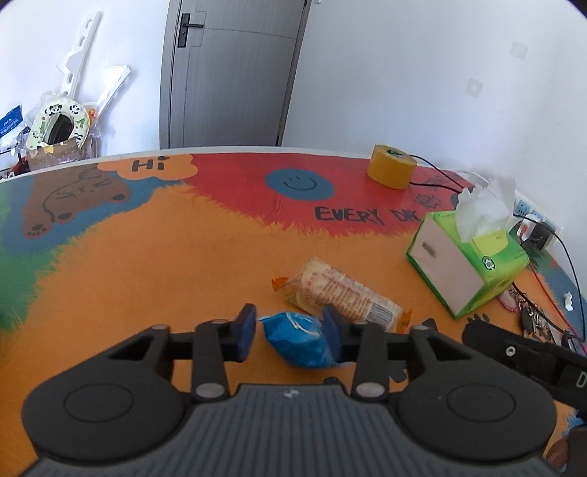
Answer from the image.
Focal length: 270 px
Q1. How far from the camera would you say the surface at (239, 128) is? No need to be exact. Say it as you would aloud.
A1. One hundred seventy-one centimetres.

Q2. How far from the camera would you say the surface at (77, 139) is? No need to be exact. Say it as you would aloud.
A2. One hundred five centimetres.

Q3. How far from the camera would you say the surface at (339, 284) is? No need to be exact. Say it as you would aloud.
A3. Twenty centimetres.

Q4. How far from the camera would you say the surface at (247, 315) is? No need to be exact. Say it as you would aloud.
A4. Twelve centimetres.

Q5. How far from the camera would you say the surface at (204, 232) is? No need to be exact. Say it as you would aloud.
A5. Twenty-five centimetres.

Q6. How far from the camera would you say the surface at (199, 199) is? No need to be exact. Say it as you would aloud.
A6. Twenty-nine centimetres.

Q7. Estimate how far from the lens the surface at (405, 100) is. No need to be exact. Say it as you would aloud.
A7. Eighty centimetres.

